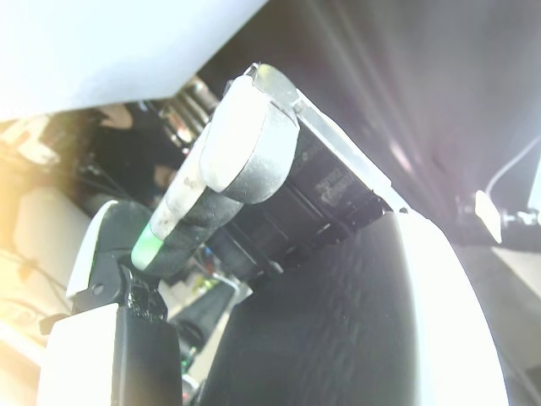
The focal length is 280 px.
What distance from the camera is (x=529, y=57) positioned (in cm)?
46.9

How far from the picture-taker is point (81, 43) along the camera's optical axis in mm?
263

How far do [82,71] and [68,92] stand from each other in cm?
3.4

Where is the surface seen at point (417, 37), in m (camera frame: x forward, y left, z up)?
(0.535, -0.248, 0.346)

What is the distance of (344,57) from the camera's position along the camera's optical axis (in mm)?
602

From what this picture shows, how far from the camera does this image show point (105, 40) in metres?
0.285

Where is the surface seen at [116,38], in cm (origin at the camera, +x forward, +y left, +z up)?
(29.5, 18.6, 19.1)

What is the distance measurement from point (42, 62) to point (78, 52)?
1.44 inches

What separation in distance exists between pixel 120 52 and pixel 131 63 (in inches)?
1.65

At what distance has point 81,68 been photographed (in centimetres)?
29.7

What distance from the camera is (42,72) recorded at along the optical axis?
25.8 centimetres

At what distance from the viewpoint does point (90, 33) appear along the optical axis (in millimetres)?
261

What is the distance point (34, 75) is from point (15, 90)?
22mm

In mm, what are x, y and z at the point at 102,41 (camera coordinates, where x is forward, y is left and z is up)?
(284, 194, 182)

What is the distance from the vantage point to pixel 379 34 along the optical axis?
1.827ft

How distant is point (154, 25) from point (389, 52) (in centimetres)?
45.5

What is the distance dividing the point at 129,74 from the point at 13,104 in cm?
15.0

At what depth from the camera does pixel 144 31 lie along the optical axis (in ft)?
1.041
